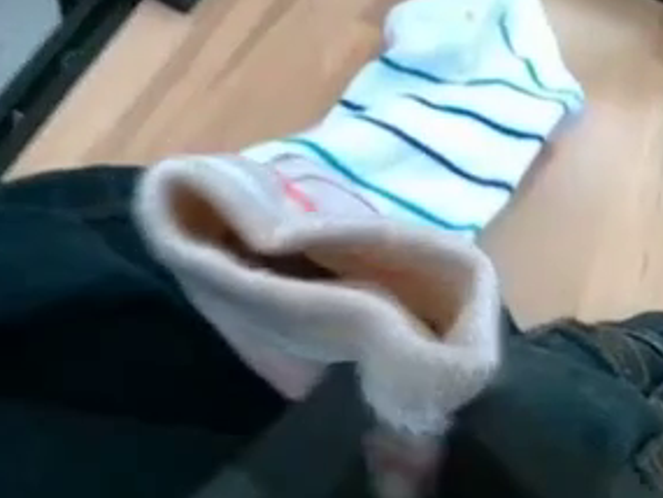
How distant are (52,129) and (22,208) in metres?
0.127

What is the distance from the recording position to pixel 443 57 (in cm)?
26.8

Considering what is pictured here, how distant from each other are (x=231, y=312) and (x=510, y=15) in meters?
0.205

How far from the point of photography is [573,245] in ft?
0.848

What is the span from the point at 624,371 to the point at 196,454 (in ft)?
0.346

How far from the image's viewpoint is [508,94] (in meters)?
0.261

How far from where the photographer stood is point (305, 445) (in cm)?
7.9

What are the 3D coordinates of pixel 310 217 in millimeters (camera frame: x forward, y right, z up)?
(118, -3, 5)

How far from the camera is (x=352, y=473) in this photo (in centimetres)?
7.9

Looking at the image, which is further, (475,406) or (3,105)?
(3,105)

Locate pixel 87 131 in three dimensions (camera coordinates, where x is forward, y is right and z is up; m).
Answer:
(0.252, -0.081, 0.039)

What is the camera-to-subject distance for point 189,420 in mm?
129

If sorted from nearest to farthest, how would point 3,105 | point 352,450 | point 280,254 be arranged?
point 352,450 < point 280,254 < point 3,105

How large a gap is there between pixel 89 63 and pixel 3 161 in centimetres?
4.9

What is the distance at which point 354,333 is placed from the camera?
0.337 feet

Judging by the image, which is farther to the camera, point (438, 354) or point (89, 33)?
point (89, 33)

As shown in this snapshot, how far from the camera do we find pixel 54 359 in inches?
4.92
